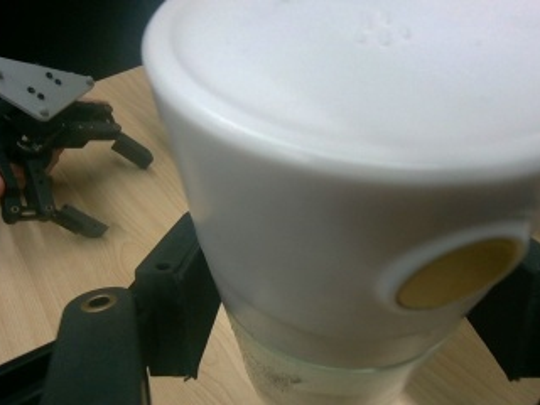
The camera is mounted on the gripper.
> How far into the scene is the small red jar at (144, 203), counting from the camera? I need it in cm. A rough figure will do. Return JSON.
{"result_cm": null}
